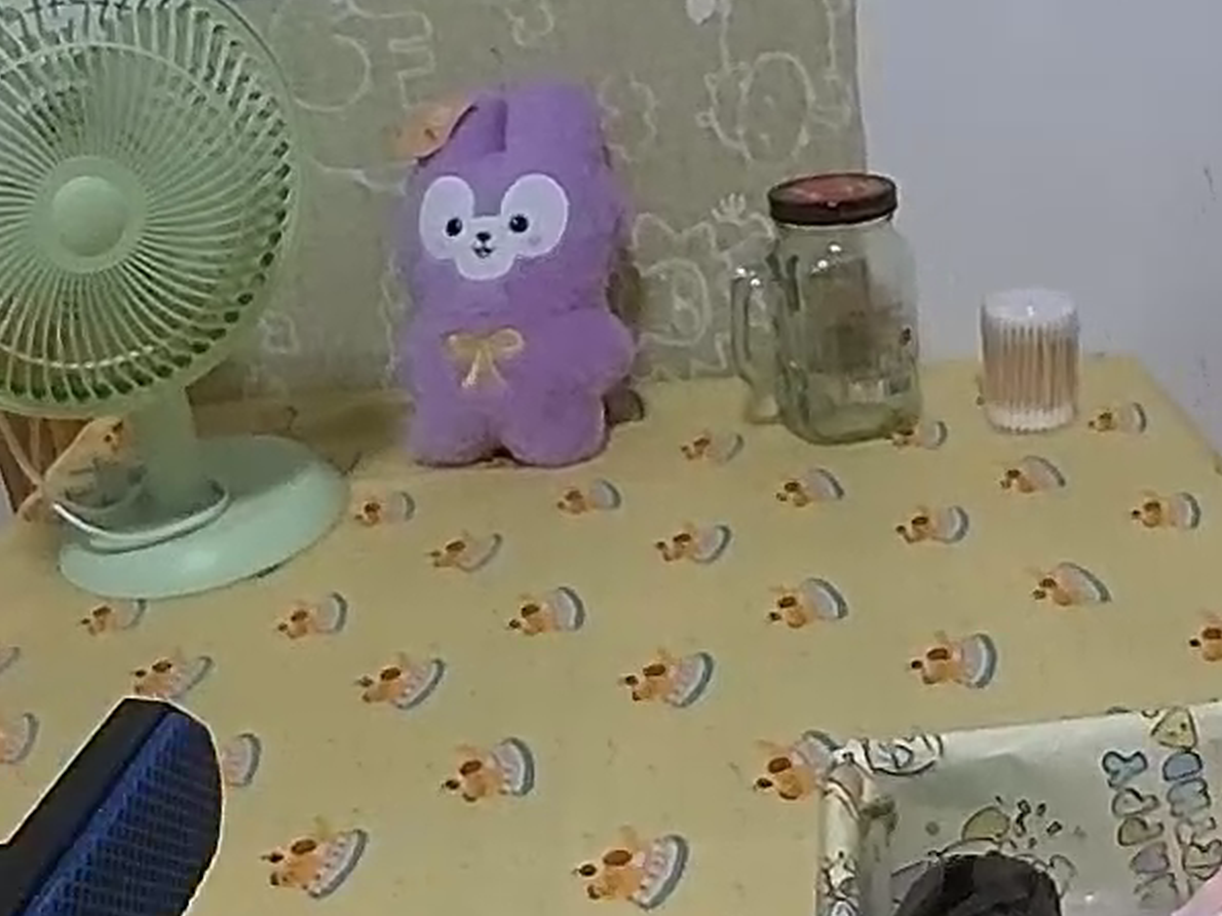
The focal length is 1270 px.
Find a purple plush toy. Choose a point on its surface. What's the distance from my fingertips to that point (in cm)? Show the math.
Where the fingertips would meet: pixel (748, 704), depth ≈ 12.9 cm
Purple plush toy: pixel (514, 206), depth ≈ 71.2 cm
Ahead = object depth - fingertip depth = 71.2 - 12.9 = 58.3 cm
Right of the fingertips ≈ -12.8 cm
Down from the fingertips ≈ -12.1 cm
Distance = √(ahead² + right² + down²) = √(58.3² + (-12.8)² + (-12.1)²) = 60.9 cm
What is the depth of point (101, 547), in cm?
61.9
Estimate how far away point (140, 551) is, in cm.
61.4
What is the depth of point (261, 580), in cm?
61.2
